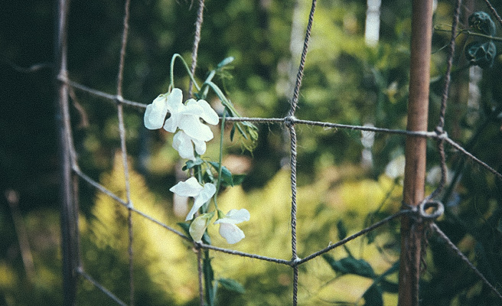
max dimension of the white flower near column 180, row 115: 6cm
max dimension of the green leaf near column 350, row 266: 7cm
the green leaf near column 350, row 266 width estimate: 2cm
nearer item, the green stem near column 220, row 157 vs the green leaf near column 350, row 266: the green stem
